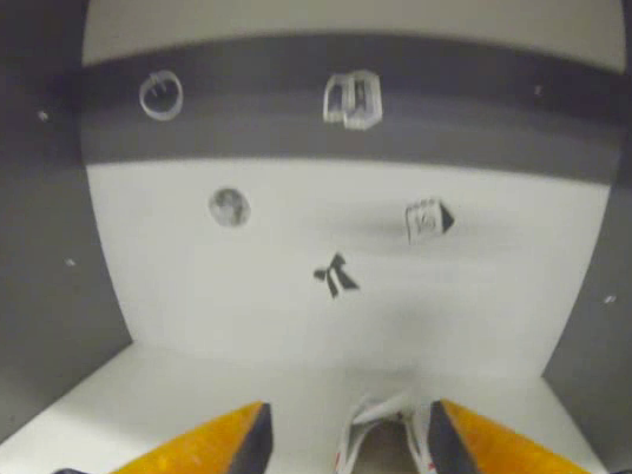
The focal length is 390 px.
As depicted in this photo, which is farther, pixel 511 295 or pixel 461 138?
pixel 511 295

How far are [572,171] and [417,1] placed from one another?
0.202 meters

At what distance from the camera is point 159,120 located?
0.304m

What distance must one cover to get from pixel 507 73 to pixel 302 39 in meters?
0.162

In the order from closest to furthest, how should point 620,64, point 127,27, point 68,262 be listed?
point 620,64 → point 127,27 → point 68,262

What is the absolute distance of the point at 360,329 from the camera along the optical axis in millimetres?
355

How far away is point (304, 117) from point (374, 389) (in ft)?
0.969

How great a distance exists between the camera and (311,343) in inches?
14.61

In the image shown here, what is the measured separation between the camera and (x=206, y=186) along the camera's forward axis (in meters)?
0.322

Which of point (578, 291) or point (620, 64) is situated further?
point (578, 291)

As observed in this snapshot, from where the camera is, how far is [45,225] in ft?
0.909

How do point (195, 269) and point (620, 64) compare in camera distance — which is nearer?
point (620, 64)

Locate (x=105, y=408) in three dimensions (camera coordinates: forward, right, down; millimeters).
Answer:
(289, -210, 181)

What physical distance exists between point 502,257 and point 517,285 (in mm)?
38

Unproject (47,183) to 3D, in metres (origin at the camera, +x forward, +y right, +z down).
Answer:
(0.276, -0.244, -0.060)

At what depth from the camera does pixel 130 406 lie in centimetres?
30.0

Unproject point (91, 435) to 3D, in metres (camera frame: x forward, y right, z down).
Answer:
(0.246, -0.205, 0.191)

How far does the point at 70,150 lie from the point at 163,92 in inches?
4.47

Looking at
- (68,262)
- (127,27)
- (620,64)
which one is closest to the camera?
(620,64)

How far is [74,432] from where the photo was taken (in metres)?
0.245

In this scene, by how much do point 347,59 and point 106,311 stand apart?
37.0 cm

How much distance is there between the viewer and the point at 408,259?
1.046 feet

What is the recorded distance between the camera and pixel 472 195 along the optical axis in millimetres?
287
